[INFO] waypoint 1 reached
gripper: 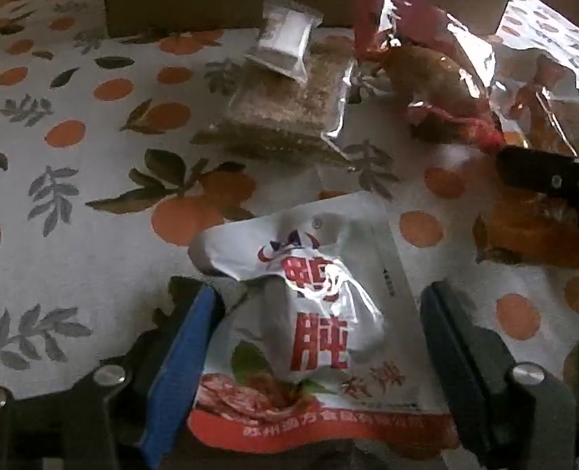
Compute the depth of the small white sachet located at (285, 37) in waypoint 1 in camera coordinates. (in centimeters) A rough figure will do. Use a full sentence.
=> The small white sachet located at (285, 37) in waypoint 1 has a depth from the camera of 18 cm.
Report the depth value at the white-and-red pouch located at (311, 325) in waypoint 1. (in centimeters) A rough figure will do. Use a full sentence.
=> From the lens, the white-and-red pouch located at (311, 325) in waypoint 1 is about 11 cm away.
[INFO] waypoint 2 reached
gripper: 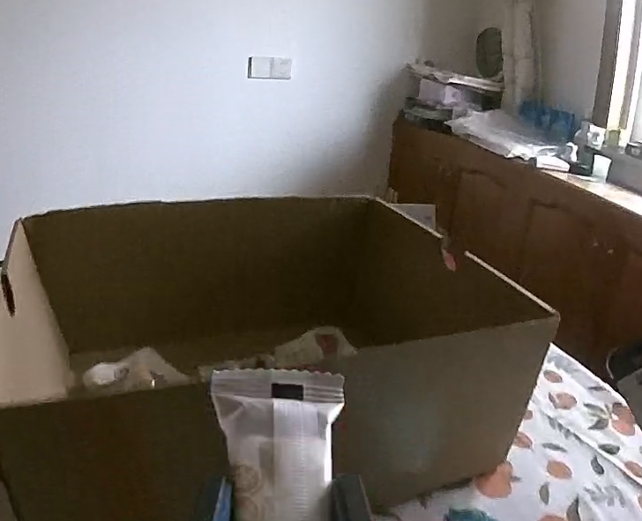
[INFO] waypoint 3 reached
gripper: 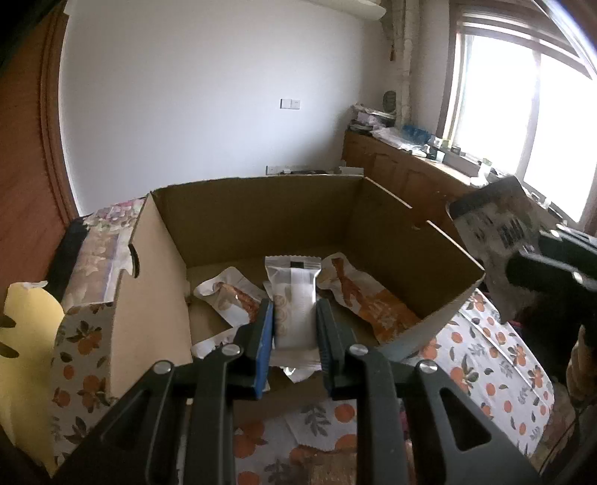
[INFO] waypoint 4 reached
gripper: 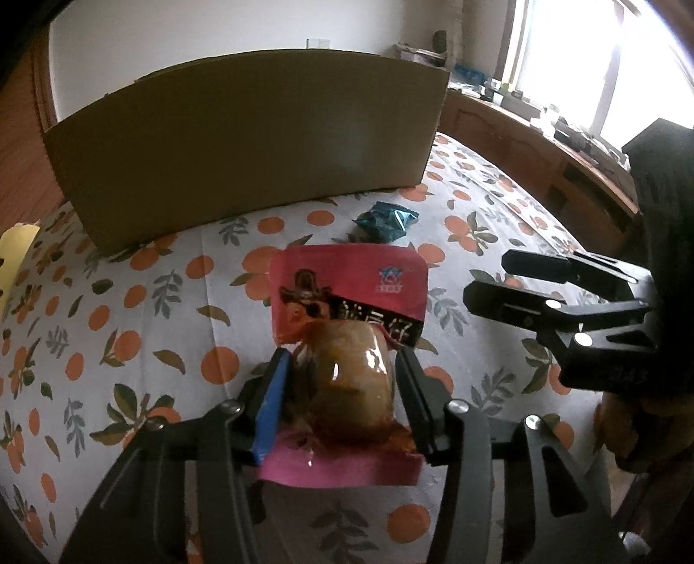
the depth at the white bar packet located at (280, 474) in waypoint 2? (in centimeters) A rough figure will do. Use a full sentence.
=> The white bar packet located at (280, 474) in waypoint 2 has a depth from the camera of 11 cm.
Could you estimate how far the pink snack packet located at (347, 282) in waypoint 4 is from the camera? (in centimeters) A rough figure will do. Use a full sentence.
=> The estimated depth of the pink snack packet located at (347, 282) in waypoint 4 from the camera is 12 cm.
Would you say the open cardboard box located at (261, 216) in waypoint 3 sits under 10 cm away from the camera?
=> Nope.
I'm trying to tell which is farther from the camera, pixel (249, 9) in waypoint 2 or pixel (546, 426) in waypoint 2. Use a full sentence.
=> Of pixel (249, 9) in waypoint 2 and pixel (546, 426) in waypoint 2, the one with the larger depth is pixel (249, 9) in waypoint 2.
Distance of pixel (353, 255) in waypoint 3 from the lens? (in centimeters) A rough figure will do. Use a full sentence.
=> The distance between the lens and pixel (353, 255) in waypoint 3 is 37 cm.
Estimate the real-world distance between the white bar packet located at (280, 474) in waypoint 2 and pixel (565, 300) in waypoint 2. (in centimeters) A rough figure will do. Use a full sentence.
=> The distance of the white bar packet located at (280, 474) in waypoint 2 from pixel (565, 300) in waypoint 2 is about 169 cm.
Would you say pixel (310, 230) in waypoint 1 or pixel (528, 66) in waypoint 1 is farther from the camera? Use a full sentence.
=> Comparing how far pixel (310, 230) in waypoint 1 and pixel (528, 66) in waypoint 1 are from the camera, the farther is pixel (528, 66) in waypoint 1.
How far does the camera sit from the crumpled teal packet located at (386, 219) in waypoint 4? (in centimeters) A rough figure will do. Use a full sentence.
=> The crumpled teal packet located at (386, 219) in waypoint 4 sits 17 cm from the camera.
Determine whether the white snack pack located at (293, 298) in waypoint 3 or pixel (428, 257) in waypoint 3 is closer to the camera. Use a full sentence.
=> The white snack pack located at (293, 298) in waypoint 3 and pixel (428, 257) in waypoint 3 differ in depth, and the closer of them is the white snack pack located at (293, 298) in waypoint 3.
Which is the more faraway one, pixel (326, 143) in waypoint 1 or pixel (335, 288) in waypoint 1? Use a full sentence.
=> Checking pixel (326, 143) in waypoint 1 against pixel (335, 288) in waypoint 1, the farther from the camera turns out to be pixel (326, 143) in waypoint 1.
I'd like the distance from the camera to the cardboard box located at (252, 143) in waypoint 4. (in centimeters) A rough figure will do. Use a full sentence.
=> Along the camera's viewing axis, the cardboard box located at (252, 143) in waypoint 4 is 15 cm out.
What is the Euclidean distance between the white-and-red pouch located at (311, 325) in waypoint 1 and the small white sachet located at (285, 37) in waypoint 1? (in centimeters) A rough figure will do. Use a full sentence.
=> A straight line from the white-and-red pouch located at (311, 325) in waypoint 1 to the small white sachet located at (285, 37) in waypoint 1 would be 14 cm long.
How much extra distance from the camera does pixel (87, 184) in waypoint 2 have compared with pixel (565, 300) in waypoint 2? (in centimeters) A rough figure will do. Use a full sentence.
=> Pixel (87, 184) in waypoint 2 sits deeper in the scene than pixel (565, 300) in waypoint 2, by 28 cm.
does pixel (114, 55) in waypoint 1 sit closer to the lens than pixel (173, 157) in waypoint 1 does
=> Nope.
